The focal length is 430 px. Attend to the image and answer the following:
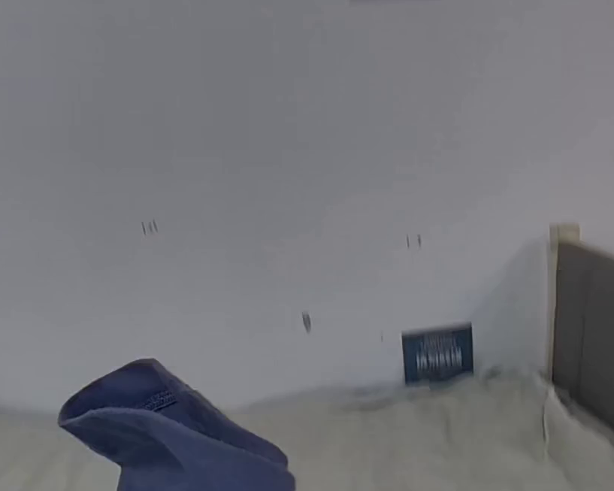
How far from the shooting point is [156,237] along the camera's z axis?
100.0cm

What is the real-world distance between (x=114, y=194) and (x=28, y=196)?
0.894 feet

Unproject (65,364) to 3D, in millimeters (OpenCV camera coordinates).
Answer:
(-691, 321, 1058)

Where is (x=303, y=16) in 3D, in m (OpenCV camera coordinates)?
(0.001, -0.533, 0.913)

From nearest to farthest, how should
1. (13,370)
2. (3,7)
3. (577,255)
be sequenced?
(577,255) → (3,7) → (13,370)

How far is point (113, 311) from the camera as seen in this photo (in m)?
1.030

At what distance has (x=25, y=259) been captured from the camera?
3.356 ft

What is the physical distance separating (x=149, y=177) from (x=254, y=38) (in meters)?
0.411

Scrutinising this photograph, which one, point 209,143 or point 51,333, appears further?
point 51,333

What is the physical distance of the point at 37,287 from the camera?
1.033m

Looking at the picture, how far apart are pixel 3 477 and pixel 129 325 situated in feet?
1.655

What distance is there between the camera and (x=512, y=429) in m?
0.688

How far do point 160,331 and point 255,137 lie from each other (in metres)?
0.536

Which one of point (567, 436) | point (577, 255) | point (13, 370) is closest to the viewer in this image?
point (567, 436)

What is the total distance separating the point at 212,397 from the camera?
1.047 meters

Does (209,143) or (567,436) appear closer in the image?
(567,436)

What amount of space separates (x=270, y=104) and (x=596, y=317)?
80.3 cm

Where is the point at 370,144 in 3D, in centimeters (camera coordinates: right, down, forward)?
(14.3, -22.9, 95.1)

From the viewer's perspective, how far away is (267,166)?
3.175 feet

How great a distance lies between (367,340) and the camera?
3.324 feet

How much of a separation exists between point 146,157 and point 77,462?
73.5cm

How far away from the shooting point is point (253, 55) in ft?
3.052
